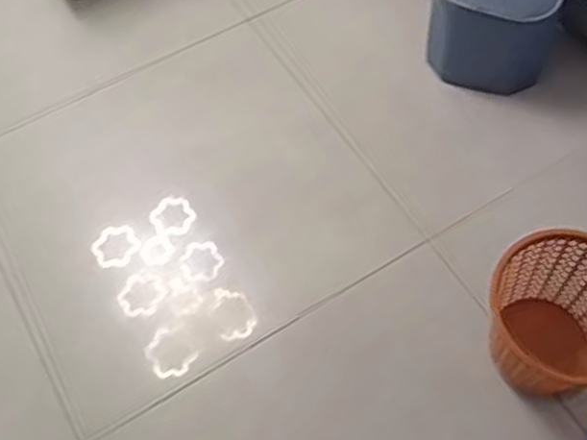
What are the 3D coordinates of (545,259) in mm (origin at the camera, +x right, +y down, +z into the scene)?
(461, 73, 1268)

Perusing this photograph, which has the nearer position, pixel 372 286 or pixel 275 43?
pixel 372 286

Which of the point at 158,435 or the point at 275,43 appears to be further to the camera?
the point at 275,43

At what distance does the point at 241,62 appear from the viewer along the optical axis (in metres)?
1.925

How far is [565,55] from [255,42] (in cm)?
78.7

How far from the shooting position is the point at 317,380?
151.1 cm

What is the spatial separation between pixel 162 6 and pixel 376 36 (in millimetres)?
683

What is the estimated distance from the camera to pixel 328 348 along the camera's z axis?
1.525 metres

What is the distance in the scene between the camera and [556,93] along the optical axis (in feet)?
5.564

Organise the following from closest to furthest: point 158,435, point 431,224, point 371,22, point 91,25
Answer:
point 158,435 → point 431,224 → point 371,22 → point 91,25

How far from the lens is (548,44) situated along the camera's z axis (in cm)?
170.0

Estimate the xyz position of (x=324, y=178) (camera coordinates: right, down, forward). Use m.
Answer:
(0.073, -0.097, 1.640)

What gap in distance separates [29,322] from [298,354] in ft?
1.891

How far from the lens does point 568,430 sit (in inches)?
52.79

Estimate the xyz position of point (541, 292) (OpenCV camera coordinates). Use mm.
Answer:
(496, 145, 1387)

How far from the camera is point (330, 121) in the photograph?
1.716 meters

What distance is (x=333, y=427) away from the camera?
148.1cm

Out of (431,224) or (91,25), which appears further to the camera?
(91,25)

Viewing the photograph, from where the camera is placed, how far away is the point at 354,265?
1560 mm

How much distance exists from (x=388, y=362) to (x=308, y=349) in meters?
0.173

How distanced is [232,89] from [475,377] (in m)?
1.043

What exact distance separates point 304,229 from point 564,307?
59.4cm

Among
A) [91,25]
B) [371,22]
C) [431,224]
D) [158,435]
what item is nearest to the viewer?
[158,435]
